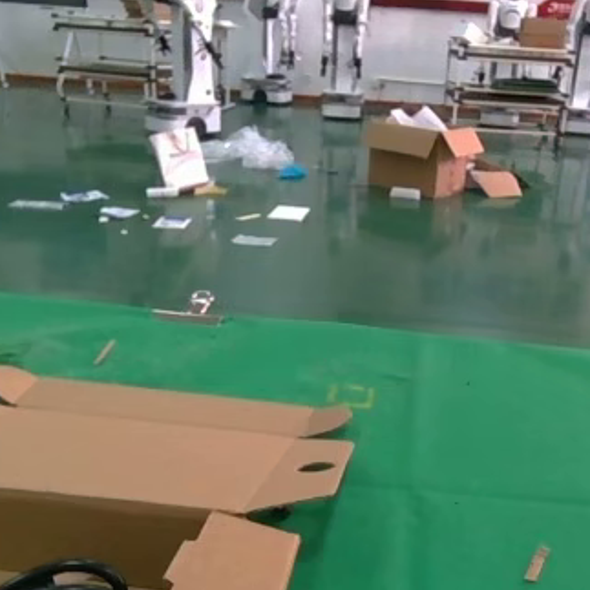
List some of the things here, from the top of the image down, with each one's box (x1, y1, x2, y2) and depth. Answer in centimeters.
brown cardboard box: [519, 18, 568, 49], 551.8 cm
brown cardboard box: [367, 121, 484, 197], 417.5 cm
clear plastic bag: [201, 126, 294, 170], 488.5 cm

